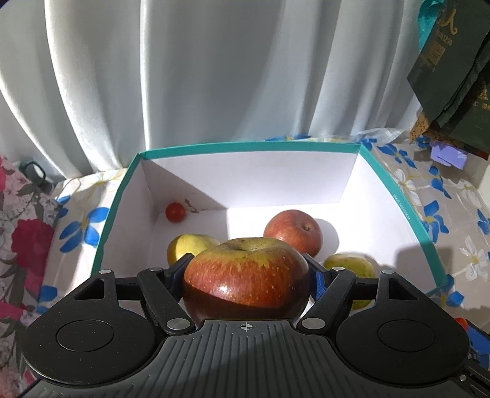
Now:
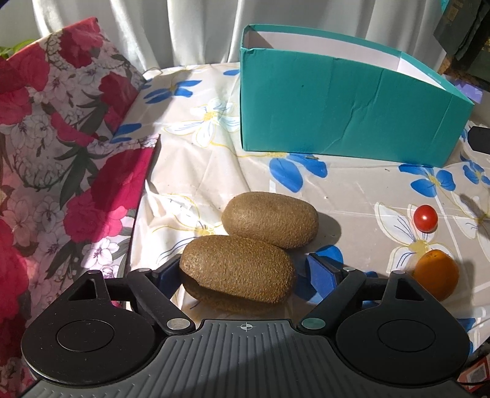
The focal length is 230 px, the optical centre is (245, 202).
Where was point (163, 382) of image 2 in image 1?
on the gripper
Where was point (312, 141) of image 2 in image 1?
hidden
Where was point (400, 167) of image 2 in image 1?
hidden
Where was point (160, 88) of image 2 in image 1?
[74, 221]
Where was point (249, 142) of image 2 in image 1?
hidden
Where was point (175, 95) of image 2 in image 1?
[84, 241]
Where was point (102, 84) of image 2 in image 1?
[14, 243]
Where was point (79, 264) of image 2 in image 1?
out of view
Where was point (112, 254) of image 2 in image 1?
out of view
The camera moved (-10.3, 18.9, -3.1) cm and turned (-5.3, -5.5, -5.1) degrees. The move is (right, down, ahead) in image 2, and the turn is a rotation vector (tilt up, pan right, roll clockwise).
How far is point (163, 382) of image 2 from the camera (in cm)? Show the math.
Same point in image 1: it moves with the camera, so can't triangulate
Depth ≈ 3.7 cm
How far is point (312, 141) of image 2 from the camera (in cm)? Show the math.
Same point in image 1: hidden, so can't triangulate
Depth ≈ 22.4 cm
